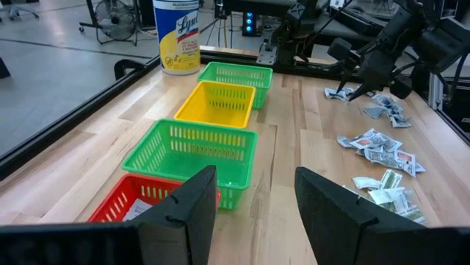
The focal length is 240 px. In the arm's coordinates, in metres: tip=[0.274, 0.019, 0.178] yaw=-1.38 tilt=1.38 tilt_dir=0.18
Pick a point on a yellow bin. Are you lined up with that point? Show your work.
Yellow bin: at (217, 104)
Where the gripper would land if lowered straight down: below the picture
Offset right in the picture: about -0.044 m
Offset up in the picture: about 0.375 m
Picture right, in the arm's axes = (cos(yaw), sin(yaw)) = (cos(-1.38), sin(-1.38)) = (0.190, -0.982)
Picture up, in the arm's axes = (-sin(yaw), cos(yaw)) = (0.982, 0.190)
Move = offset right * picture right + offset up * picture up = -0.044 * (0.190, -0.982) + 0.375 * (0.982, 0.190) = (0.360, 0.114) m
Target = tip + move = (0.274, 0.019) + (0.360, 0.114) = (0.634, 0.133) m
Distance to move = sqrt(0.360^2 + 0.114^2) = 0.378 m
Lined up (within 0.02 m)? 0.378 >= 0.02, so no
